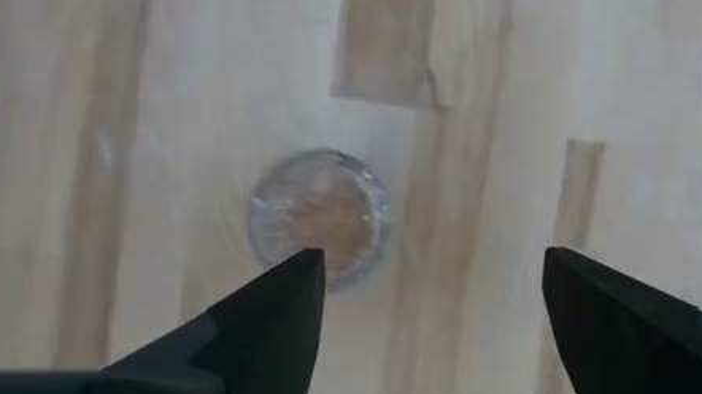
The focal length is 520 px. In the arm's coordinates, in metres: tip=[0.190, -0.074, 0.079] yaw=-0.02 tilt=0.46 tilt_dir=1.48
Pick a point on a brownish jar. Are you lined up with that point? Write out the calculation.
Brownish jar: at (320, 218)
Going straight down, the gripper lands at: (415, 260)
Gap right in the image ≈ -0.034 m
Gap up in the image ≈ 0.015 m
Image right, in the arm's axes = (cos(yaw), sin(yaw)) = (cos(-0.02), sin(-0.02)) = (1.000, -0.020)
Image up, in the arm's axes = (-sin(yaw), cos(yaw)) = (0.020, 1.000)
Move = gap right × image right + gap up × image up = -0.034 × (1.000, -0.020) + 0.015 × (0.020, 1.000) = (-0.034, 0.016) m
Target = tip + move = (0.190, -0.074) + (-0.034, 0.016) = (0.156, -0.058) m
Length of the move = √((-0.034)² + 0.016²) = 0.038 m
Lined up (within 0.02 m)? 0.038 ≥ 0.02, so no
